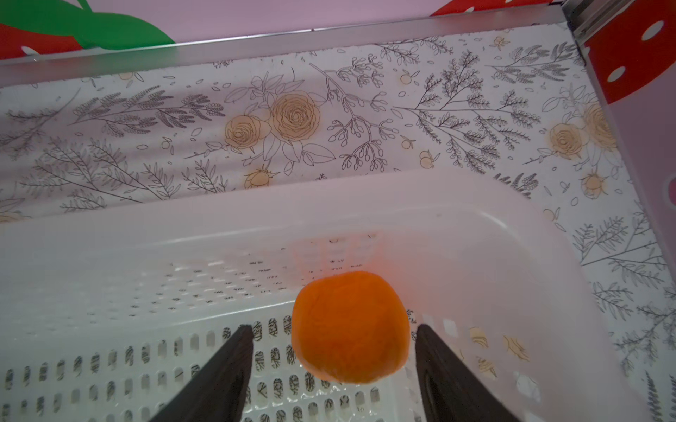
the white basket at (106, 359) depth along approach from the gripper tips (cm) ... 3
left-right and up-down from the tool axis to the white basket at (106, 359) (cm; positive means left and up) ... (14, -5)
